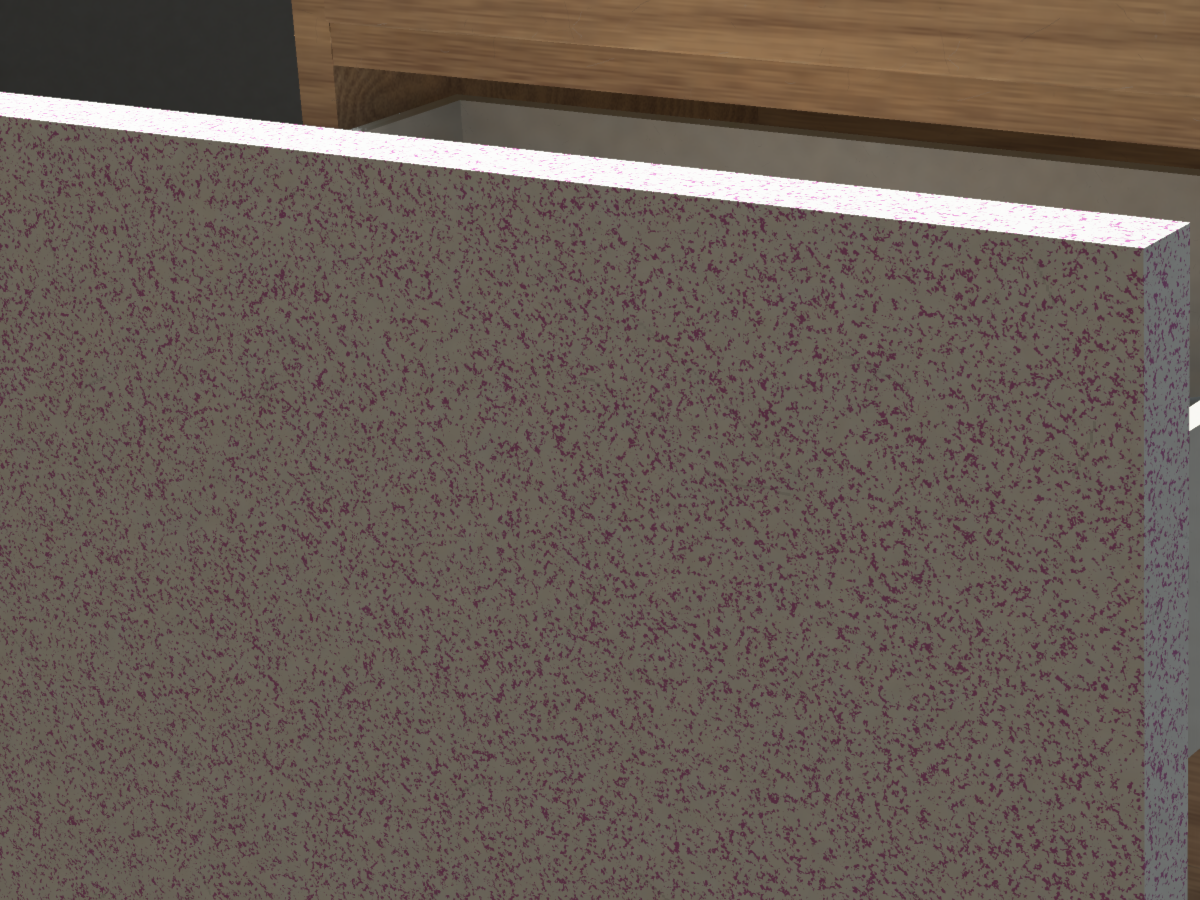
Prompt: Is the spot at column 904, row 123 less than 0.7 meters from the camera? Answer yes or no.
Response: no

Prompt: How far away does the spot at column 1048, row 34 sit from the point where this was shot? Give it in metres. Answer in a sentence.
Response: The spot at column 1048, row 34 sits 0.925 meters from the camera.

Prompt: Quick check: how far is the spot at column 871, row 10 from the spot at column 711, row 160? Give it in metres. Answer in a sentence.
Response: The estimated distance from the spot at column 711, row 160 to the spot at column 871, row 10 is 0.143 meters.

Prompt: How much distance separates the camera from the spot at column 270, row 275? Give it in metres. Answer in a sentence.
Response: Along the camera's viewing axis, the spot at column 270, row 275 is 0.700 meters out.

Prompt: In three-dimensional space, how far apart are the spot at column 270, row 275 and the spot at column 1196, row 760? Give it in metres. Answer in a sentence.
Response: A straight line from the spot at column 270, row 275 to the spot at column 1196, row 760 would be 0.407 meters long.

